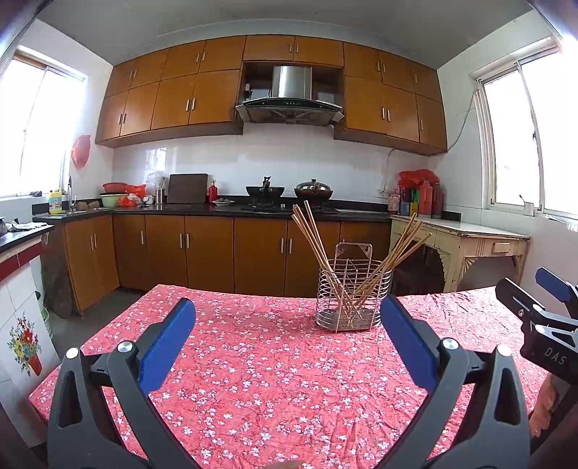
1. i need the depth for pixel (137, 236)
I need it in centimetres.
Roughly 150.4 cm.
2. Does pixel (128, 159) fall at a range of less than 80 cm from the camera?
No
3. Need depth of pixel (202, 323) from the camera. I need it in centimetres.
It's 40.1 cm away.
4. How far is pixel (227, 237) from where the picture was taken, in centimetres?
153.1 cm.
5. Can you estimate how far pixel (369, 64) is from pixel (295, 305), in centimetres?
212.6 cm
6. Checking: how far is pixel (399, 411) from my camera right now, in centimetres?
19.6 cm from the camera.
